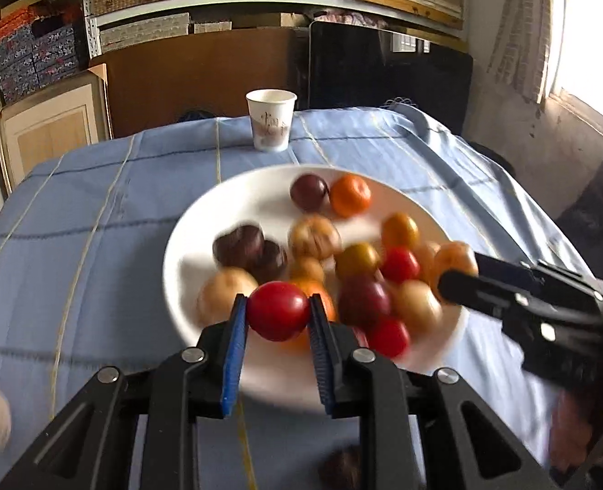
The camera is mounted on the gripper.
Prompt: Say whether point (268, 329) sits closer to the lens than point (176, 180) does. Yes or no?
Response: Yes

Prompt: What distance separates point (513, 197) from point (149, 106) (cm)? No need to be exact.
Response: 125 cm

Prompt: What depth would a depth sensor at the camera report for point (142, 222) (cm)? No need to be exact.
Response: 28 cm

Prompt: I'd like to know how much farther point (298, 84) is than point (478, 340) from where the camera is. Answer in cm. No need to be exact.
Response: 89 cm

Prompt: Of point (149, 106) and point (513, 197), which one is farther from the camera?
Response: Point (149, 106)

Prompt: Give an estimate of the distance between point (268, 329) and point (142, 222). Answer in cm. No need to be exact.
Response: 24 cm

